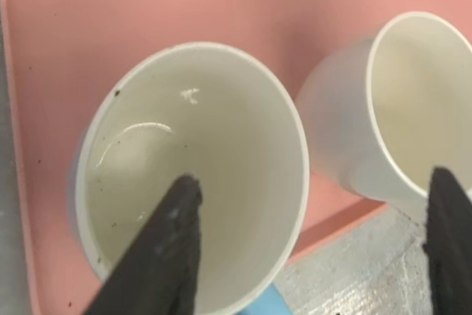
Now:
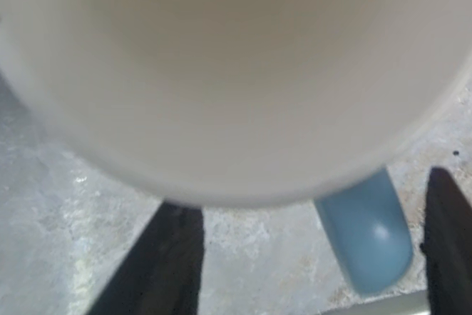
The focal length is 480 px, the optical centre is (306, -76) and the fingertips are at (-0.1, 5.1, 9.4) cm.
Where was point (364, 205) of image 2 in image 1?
[266, 306]
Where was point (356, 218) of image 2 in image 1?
[262, 314]
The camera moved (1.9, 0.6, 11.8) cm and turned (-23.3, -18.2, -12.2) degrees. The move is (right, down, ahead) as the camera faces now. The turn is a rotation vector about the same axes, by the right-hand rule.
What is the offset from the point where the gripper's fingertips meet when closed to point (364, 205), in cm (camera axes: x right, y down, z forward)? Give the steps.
In image 1: (266, 306)
Lens distortion: small, but non-square pixels can throw off triangulation
Depth by eye ≈ 8.9 cm
Right of the camera ≈ 1.1 cm
Down from the camera ≈ 4.9 cm
Offset = (right, down, depth) - fingertips = (1.1, 4.9, 8.9) - (-0.1, 5.1, 9.4) = (1.2, -0.2, -0.5) cm
Is that point where the fingertips would close? yes
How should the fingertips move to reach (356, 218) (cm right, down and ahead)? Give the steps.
In image 1: (262, 314)
Lens distortion: small, but non-square pixels can throw off triangulation
Depth by eye ≈ 8.9 cm
Right of the camera ≈ 0.9 cm
Down from the camera ≈ 5.1 cm
Offset = (right, down, depth) - fingertips = (0.9, 5.1, 8.9) - (-0.1, 5.1, 9.4) = (1.0, 0.0, -0.5) cm
Is that point where the fingertips would close? yes
